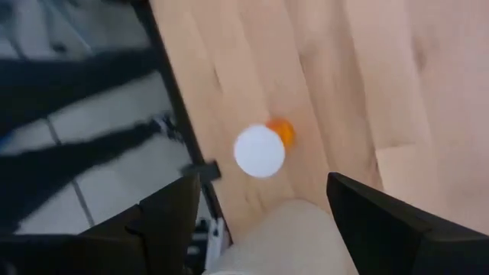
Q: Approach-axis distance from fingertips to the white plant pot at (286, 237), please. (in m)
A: 0.076
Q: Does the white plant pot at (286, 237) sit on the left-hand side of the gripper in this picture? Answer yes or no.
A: No
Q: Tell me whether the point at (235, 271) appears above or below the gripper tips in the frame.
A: Below
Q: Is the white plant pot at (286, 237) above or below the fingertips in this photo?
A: Below
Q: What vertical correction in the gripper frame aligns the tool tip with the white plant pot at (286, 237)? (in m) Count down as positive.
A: 0.100
